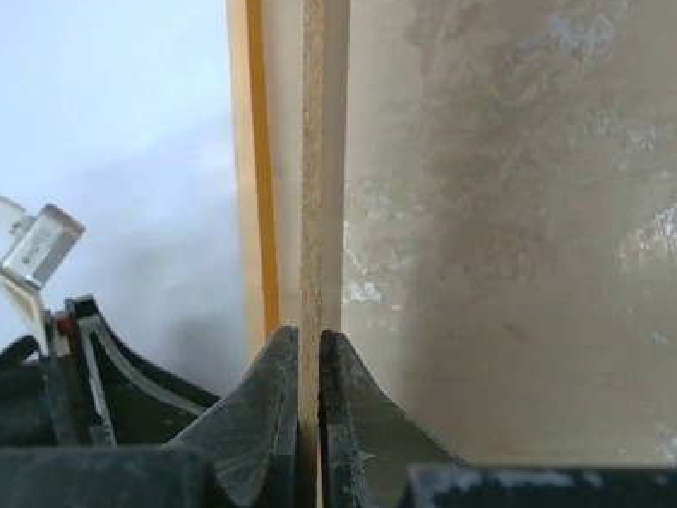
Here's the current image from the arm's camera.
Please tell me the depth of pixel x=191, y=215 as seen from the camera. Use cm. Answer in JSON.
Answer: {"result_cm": 50.4}
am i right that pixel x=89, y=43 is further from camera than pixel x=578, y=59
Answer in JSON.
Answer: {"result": true}
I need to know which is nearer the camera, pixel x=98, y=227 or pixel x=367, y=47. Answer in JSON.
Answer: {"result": "pixel x=367, y=47"}
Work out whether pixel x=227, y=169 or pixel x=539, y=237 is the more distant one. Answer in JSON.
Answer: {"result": "pixel x=227, y=169"}
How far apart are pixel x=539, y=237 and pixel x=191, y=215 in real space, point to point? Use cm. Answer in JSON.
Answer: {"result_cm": 23.0}
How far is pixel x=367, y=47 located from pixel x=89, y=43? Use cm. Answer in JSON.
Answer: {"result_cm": 22.3}
